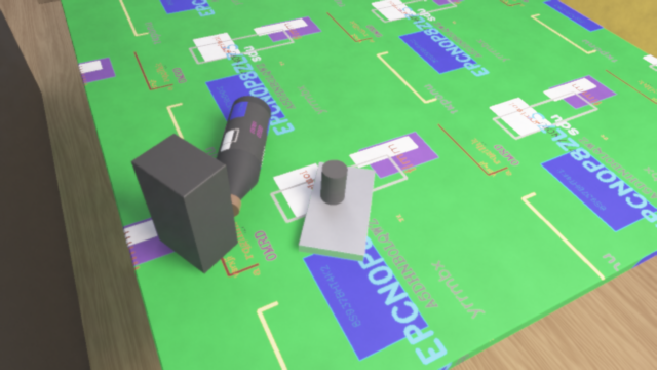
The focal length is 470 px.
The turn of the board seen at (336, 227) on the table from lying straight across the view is 81 degrees.
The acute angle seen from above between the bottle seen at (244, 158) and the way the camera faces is 1 degree.
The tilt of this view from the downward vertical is 43 degrees.
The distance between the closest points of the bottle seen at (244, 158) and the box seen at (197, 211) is 0.6 cm.
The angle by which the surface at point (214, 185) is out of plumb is 0 degrees.
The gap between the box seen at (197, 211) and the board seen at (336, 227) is 7.5 cm.
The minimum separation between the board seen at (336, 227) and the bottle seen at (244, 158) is 7.2 cm.
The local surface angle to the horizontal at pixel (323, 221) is 0 degrees.
